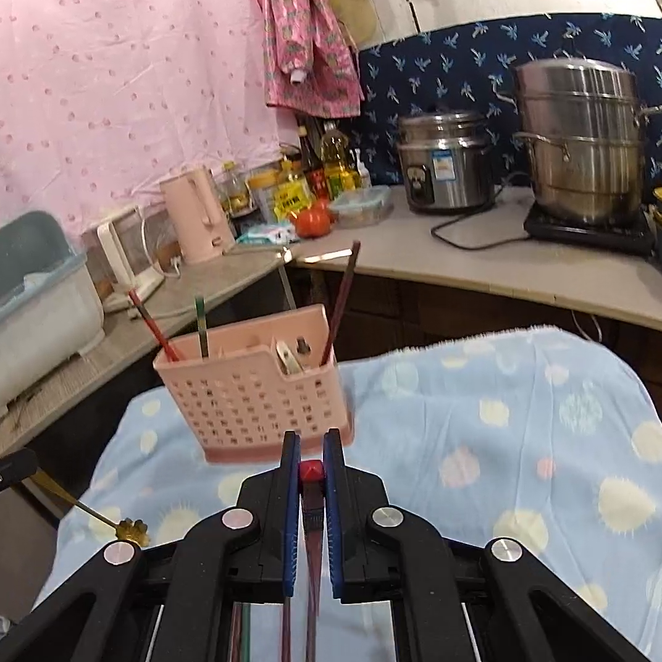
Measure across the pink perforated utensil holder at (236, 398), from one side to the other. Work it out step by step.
Physical span ≈ 16.0 cm
Opposite edges: (237, 323), (268, 460)
Span in pixels = sqrt((268 - 237)^2 + (460 - 323)^2) = 140 px
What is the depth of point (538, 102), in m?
0.500
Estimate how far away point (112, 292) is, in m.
0.902
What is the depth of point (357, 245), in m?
0.371
